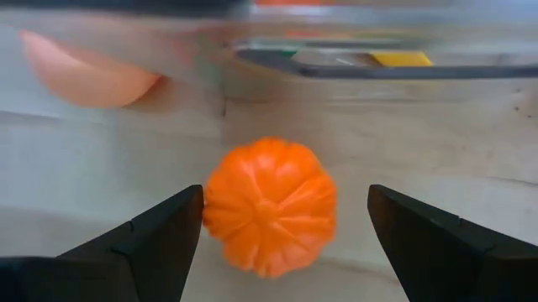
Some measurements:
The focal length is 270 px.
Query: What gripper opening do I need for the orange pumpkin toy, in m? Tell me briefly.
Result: The width across the orange pumpkin toy works out to 0.047 meters.
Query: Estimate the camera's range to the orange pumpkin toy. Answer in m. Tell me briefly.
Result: The camera is separated from the orange pumpkin toy by 0.094 meters.
